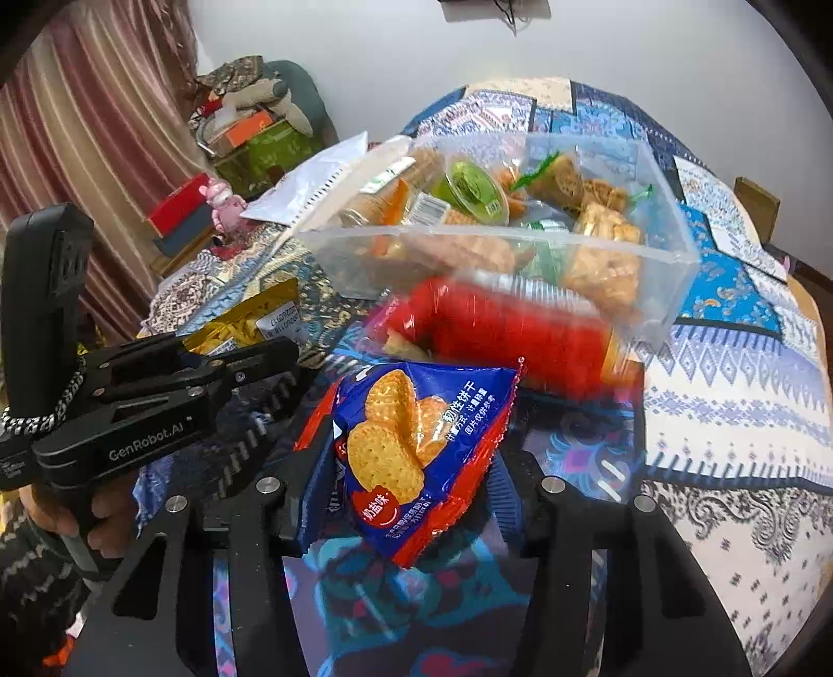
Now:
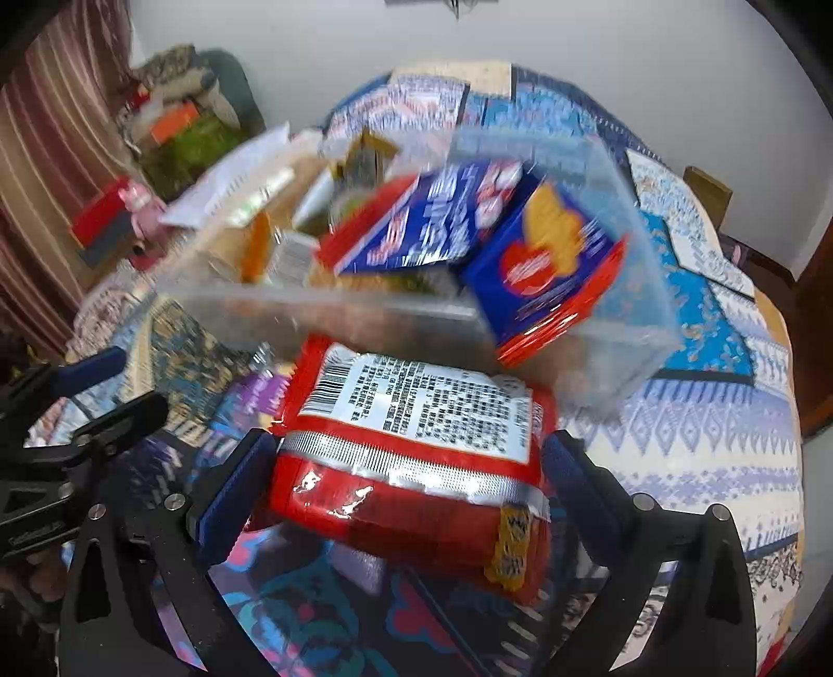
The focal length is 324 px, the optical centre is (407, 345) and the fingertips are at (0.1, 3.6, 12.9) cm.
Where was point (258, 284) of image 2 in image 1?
[399, 225]
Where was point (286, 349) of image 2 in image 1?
[408, 287]
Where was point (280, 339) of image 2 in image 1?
[403, 280]
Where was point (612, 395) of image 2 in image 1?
[661, 324]
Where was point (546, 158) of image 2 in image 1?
[604, 162]
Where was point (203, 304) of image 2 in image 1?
[338, 248]
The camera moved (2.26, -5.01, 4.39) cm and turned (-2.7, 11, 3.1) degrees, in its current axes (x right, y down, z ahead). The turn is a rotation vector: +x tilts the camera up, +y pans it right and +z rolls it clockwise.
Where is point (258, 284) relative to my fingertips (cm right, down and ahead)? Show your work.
Match in image 1: (399, 225)
Lens distortion: small
Without the rotation = (399, 225) rotated by (2.7, -11, -3.1) degrees = (328, 206)
Parallax in y = 206 - 284 = -78 px
Pixels from centre = 206 - 345 = -139 px
Depth = (focal length * move down - pixels from centre * move ahead) / parallax = (324 * (-5.01) - (-139) * 4.39) / (-78) = (-1623.24 - (-610.21)) / (-78) = -1013.03 / (-78) = 13.0 cm
Right of the camera ≈ -6.6 cm
Down from the camera ≈ -2.7 cm
From the fingertips = (right, down, depth) - fingertips = (-6.6, -2.7, 13.0) - (0.1, 3.6, 12.9) = (-6.7, -6.3, 0.1) cm
Is that point where the fingertips would close? no
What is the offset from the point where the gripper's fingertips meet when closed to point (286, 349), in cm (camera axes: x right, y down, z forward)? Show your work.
Match in image 1: (408, 287)
Lens distortion: small
Without the rotation = (408, 287) rotated by (2.7, -11, -3.1) degrees = (341, 272)
Parallax in y = 272 - 349 = -77 px
Pixels from centre = 272 - 345 = -73 px
Depth = (focal length * move down - pixels from centre * move ahead) / parallax = (324 * (-5.01) - (-73) * 4.39) / (-77) = (-1623.24 - (-320.47)) / (-77) = -1302.77 / (-77) = 16.9 cm
Right of the camera ≈ -6.6 cm
Down from the camera ≈ 0.2 cm
From the fingertips = (right, down, depth) - fingertips = (-6.6, 0.2, 16.9) - (0.1, 3.6, 12.9) = (-6.7, -3.4, 4.0) cm
Is that point where the fingertips would close? no
